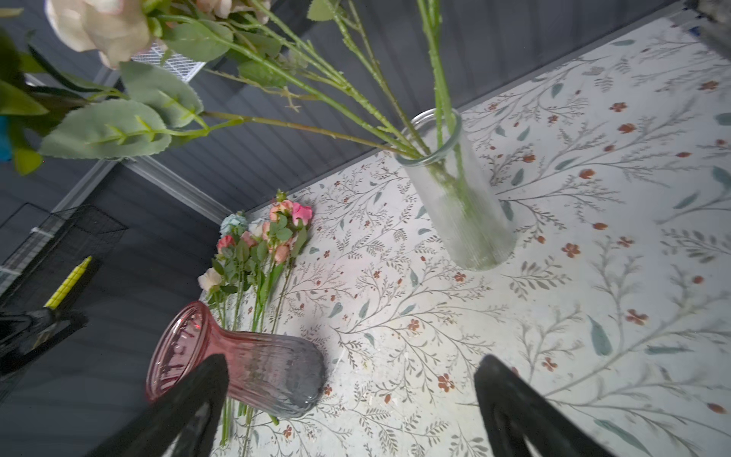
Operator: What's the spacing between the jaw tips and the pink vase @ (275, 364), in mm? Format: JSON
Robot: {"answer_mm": 296}
